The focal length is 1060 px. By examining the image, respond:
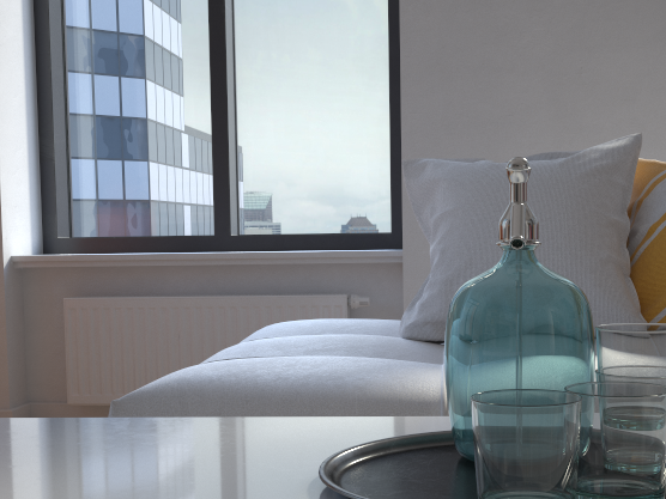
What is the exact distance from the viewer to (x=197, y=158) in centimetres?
391

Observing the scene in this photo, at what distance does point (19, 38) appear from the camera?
371cm

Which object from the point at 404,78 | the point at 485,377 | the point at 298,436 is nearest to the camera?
the point at 485,377

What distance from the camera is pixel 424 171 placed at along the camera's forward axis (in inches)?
95.9

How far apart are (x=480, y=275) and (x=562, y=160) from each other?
141 cm

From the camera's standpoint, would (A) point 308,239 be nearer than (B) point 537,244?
No

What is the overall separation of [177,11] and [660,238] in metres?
2.30

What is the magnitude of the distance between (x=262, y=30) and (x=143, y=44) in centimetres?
44

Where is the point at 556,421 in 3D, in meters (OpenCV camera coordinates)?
(0.15, 0.11, 0.70)

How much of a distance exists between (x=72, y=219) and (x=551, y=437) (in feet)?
11.3

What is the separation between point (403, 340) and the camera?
2.15 metres

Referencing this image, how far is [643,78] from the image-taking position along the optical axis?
328 centimetres

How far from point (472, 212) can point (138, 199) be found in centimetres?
199

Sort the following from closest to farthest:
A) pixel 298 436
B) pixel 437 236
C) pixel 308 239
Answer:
1. pixel 298 436
2. pixel 437 236
3. pixel 308 239

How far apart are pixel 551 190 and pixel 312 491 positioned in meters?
1.48

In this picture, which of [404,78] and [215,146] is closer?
[404,78]

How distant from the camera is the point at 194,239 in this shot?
3789 millimetres

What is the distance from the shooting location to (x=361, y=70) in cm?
384

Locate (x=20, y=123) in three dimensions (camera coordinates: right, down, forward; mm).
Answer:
(-1057, -423, 3696)

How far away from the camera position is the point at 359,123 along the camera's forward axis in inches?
151

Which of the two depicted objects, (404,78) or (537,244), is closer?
(537,244)

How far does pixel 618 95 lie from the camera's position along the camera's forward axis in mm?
3288

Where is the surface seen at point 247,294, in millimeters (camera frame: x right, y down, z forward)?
(-284, 152, 3544)
